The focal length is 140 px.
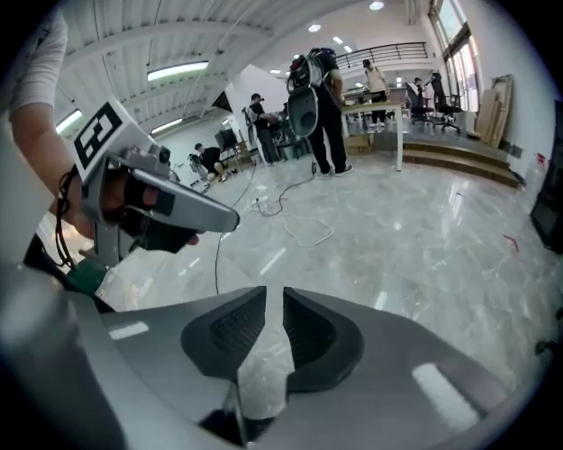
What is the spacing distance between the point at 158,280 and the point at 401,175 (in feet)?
8.964

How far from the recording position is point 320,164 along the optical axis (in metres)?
1.524

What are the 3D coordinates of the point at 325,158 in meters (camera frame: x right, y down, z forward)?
(0.534, -0.792, 1.477)

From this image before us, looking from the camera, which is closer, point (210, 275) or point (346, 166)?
point (210, 275)

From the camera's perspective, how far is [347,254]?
0.720 m

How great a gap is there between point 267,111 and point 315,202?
411.4cm

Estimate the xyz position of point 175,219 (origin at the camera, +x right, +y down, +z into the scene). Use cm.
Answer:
(-8.7, -0.4, 9.3)

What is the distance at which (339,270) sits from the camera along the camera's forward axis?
2.179 ft

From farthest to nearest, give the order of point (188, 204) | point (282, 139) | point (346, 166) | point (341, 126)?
1. point (282, 139)
2. point (346, 166)
3. point (341, 126)
4. point (188, 204)

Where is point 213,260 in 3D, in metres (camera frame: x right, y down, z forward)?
(-0.552, 0.296, 1.021)

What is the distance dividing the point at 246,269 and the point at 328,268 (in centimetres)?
51.3

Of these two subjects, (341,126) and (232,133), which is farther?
(232,133)

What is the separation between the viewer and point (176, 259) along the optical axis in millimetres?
1190

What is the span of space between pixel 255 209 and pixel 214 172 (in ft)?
8.449

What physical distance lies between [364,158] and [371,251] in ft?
5.677

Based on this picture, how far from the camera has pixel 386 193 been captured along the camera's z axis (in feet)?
3.277

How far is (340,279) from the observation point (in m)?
0.626

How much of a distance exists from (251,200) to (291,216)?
764 mm

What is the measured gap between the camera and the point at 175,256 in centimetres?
124.1

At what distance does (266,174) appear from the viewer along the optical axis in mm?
2518

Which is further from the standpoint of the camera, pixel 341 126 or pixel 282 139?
pixel 282 139

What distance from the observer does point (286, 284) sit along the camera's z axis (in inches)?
27.34

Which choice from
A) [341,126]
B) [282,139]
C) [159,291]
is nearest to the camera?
[159,291]
